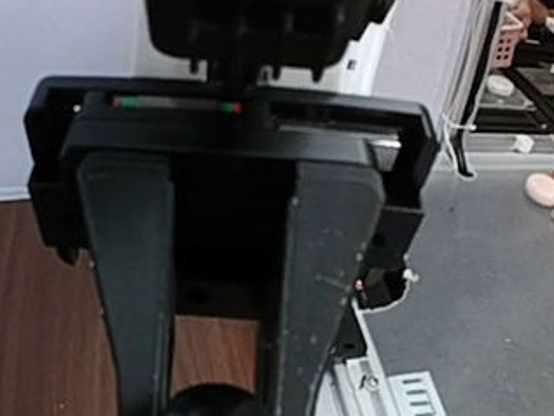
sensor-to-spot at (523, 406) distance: 0.456 m.
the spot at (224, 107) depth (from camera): 0.146 m.
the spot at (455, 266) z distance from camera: 0.579 m.
